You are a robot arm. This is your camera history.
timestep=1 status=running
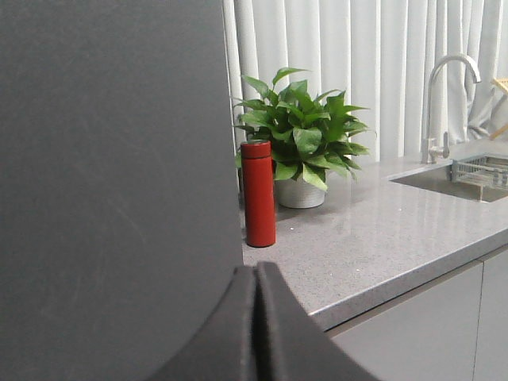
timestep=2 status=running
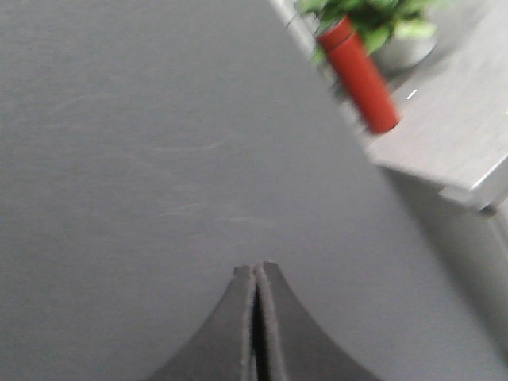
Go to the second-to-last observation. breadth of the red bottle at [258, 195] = 0.061 m
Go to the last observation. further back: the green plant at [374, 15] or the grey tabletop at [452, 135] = the green plant
